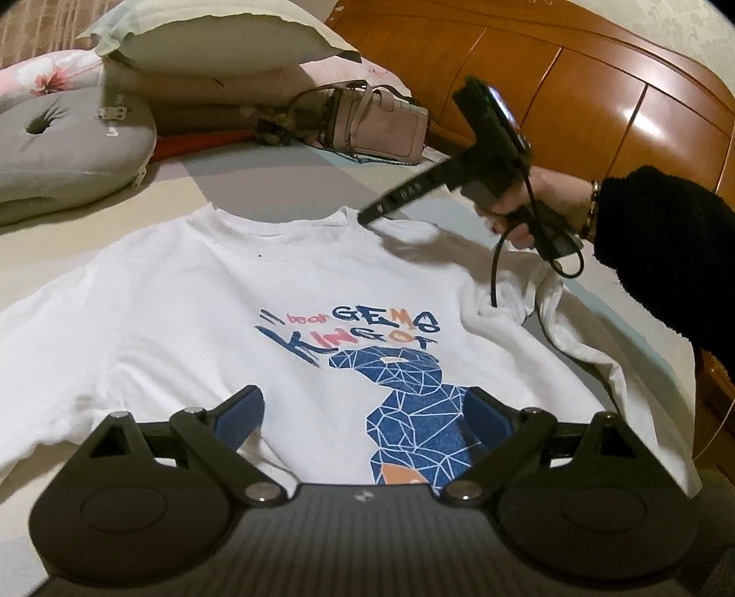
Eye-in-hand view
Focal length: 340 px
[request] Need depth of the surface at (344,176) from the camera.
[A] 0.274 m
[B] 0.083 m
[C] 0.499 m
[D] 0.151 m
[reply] C
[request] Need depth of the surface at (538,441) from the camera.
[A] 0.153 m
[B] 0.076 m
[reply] B
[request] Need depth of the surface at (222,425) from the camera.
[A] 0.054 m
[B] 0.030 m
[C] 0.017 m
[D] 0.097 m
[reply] D
